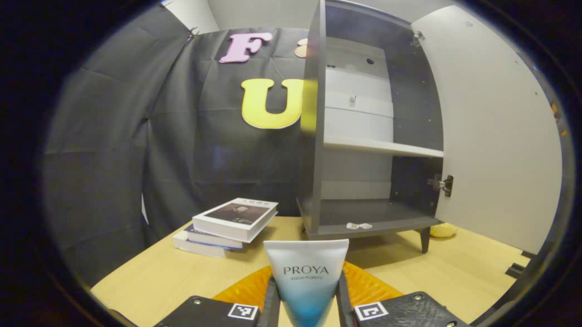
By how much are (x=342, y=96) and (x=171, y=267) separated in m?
0.840

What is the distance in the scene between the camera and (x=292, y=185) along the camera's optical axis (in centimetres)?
81.2

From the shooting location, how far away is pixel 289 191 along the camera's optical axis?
0.812m

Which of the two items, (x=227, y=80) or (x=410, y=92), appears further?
(x=227, y=80)

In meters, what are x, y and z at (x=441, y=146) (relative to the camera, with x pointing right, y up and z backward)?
(0.432, 0.068, -0.378)

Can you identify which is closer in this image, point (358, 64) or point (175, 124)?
point (358, 64)

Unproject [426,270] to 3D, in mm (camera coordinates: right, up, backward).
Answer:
(349, -312, -277)

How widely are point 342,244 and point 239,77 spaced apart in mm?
1004

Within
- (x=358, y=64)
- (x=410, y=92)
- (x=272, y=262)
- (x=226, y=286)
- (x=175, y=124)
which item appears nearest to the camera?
(x=272, y=262)

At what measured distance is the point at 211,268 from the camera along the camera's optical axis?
332 millimetres

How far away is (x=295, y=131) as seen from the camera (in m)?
0.817

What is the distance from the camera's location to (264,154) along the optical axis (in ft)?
2.645

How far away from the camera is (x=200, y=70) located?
2.690 feet

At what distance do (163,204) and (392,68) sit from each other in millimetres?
1340

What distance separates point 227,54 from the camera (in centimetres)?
84.9

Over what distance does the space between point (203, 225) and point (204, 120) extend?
62.5 cm

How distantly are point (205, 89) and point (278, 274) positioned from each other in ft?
3.329

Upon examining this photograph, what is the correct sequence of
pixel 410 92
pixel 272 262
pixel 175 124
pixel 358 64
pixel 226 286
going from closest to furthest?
pixel 272 262
pixel 226 286
pixel 410 92
pixel 358 64
pixel 175 124

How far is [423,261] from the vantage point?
320mm

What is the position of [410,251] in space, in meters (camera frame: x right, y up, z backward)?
(0.365, -0.304, -0.392)

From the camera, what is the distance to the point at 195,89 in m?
0.804

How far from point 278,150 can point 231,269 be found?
1.956 ft

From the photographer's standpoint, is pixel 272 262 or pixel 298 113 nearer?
pixel 272 262
